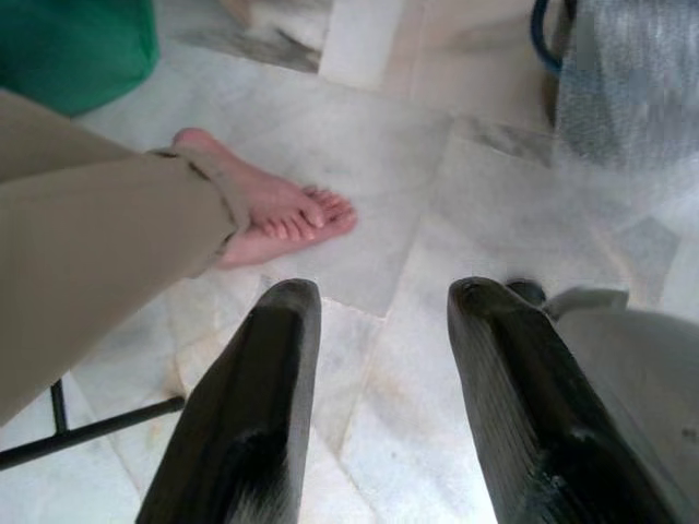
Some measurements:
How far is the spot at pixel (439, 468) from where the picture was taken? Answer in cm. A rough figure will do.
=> 63 cm
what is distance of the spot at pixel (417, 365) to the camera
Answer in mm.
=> 651 mm
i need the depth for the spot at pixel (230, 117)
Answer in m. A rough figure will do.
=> 0.76 m
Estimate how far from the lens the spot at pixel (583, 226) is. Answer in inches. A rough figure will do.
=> 24 in
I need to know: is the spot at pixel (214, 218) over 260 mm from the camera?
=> yes
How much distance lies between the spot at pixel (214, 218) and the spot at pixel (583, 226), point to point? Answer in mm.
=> 488 mm
